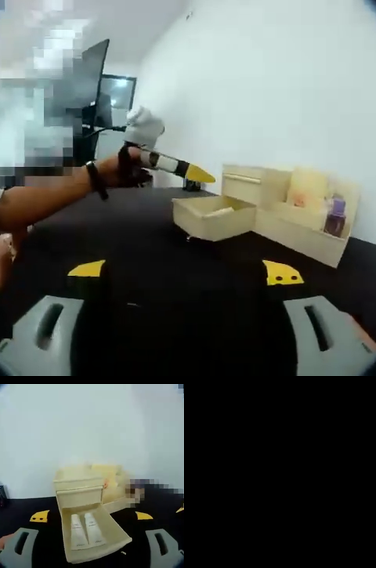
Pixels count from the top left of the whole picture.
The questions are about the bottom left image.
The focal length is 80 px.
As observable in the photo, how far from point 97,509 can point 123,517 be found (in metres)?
0.104

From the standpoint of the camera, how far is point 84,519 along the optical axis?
0.735 ft

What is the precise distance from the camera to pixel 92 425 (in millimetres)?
374

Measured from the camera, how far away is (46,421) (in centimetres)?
28.2

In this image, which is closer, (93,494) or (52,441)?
(93,494)

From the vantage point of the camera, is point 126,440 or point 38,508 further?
point 126,440

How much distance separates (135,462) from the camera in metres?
0.566

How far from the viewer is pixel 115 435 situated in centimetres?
44.0

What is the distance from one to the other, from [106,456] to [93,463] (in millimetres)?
93

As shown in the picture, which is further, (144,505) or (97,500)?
(144,505)

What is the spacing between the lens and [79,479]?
199 mm

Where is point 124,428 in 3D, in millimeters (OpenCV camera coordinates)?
(218, -323, 452)

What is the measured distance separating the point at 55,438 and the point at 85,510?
13.09 inches

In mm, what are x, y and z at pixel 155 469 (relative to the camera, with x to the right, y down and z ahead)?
(550, -51, 541)

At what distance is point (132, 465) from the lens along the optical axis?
1.830 feet

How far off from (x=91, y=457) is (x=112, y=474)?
0.140 meters

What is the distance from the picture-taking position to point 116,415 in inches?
16.03
